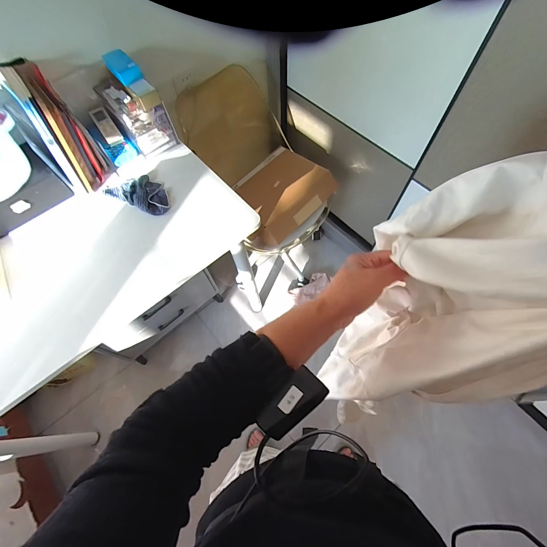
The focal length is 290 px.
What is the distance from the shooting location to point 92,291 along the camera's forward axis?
71.8 centimetres

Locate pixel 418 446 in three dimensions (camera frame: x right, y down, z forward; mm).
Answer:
(603, 718, 1185)

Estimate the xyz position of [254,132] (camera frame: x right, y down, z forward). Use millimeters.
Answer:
(-82, -595, 1207)

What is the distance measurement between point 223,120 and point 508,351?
112.3cm

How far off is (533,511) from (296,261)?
140.0 centimetres

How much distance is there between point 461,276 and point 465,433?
1.248 metres

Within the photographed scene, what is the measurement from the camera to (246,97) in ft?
3.560

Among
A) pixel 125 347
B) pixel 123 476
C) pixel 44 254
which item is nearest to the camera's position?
pixel 123 476

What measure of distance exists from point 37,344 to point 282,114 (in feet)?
4.032

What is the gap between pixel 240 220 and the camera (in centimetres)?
75.4

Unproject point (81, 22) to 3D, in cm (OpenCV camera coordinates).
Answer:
(-73.6, -96.2, 109.4)

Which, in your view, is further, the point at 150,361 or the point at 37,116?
the point at 150,361

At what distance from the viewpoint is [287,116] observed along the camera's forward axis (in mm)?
1305

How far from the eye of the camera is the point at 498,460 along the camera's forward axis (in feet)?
3.704

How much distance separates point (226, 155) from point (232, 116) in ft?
0.466

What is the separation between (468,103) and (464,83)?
4.5cm

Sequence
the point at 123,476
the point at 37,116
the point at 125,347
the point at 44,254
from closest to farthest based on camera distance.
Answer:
the point at 123,476 < the point at 37,116 < the point at 44,254 < the point at 125,347

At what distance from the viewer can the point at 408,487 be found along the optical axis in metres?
1.165

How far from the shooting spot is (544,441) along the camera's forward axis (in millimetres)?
1190

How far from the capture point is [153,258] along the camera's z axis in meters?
0.714

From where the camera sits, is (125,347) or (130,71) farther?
(125,347)

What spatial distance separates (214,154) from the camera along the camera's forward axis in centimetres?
113.0

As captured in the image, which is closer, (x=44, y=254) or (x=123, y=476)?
(x=123, y=476)
